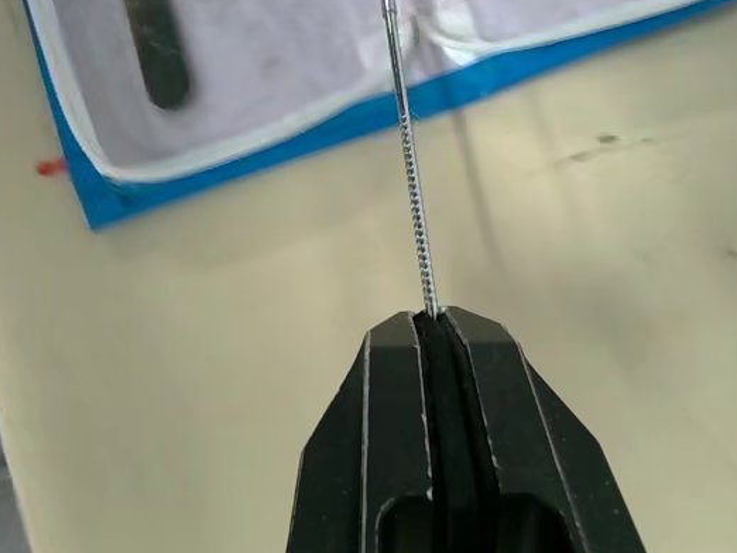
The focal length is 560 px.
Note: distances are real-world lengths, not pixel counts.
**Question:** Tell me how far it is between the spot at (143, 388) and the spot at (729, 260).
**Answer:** 15.0 centimetres

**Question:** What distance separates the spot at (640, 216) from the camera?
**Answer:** 13.6 centimetres

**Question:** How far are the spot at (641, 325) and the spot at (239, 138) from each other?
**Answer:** 10.9 centimetres

